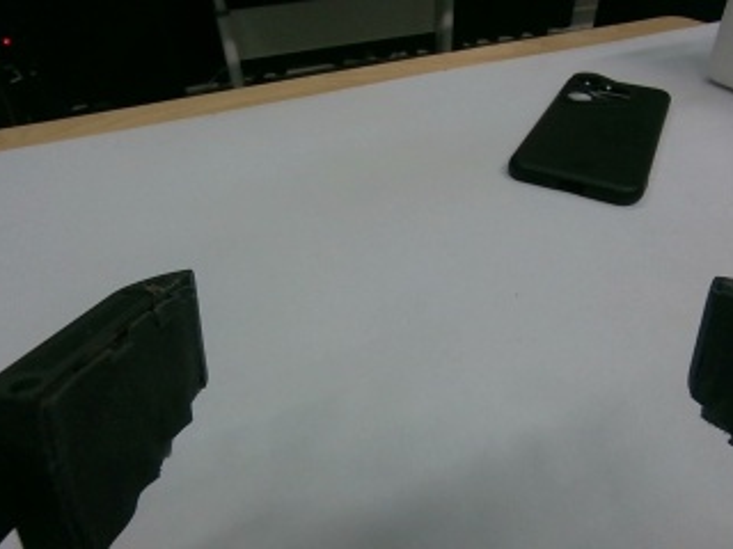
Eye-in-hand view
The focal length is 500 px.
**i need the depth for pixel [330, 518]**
approximately 6.0 in

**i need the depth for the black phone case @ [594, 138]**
approximately 12.0 in

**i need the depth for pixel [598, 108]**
approximately 13.3 in

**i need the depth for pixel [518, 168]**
approximately 11.3 in

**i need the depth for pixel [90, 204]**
approximately 11.5 in

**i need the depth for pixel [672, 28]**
approximately 21.5 in

